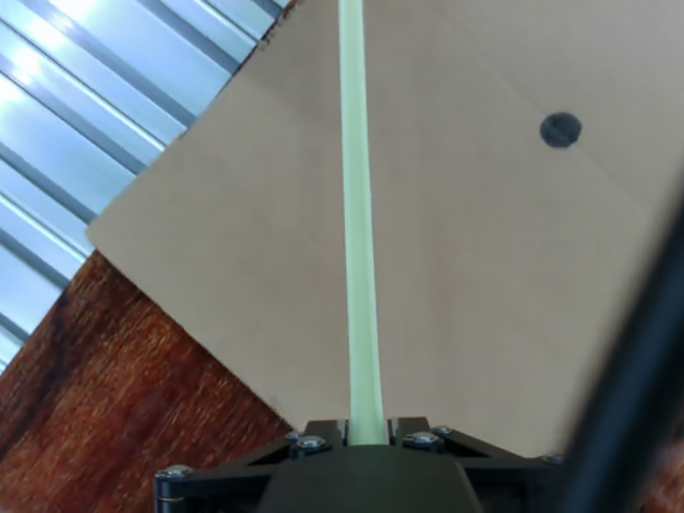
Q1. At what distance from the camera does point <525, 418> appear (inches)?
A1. 14.5

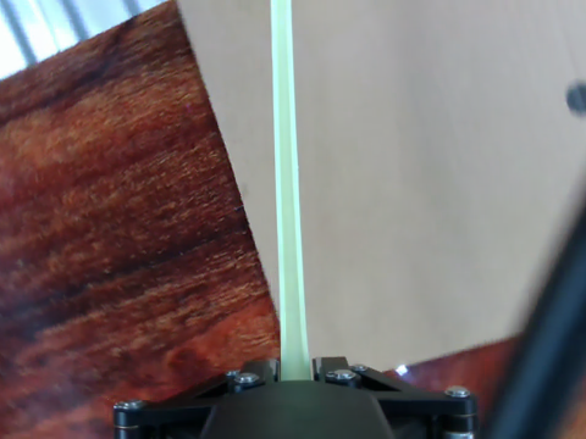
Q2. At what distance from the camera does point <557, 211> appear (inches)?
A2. 14.1

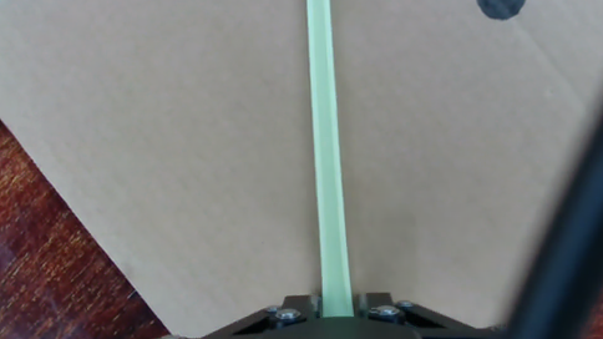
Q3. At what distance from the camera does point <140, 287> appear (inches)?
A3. 11.4

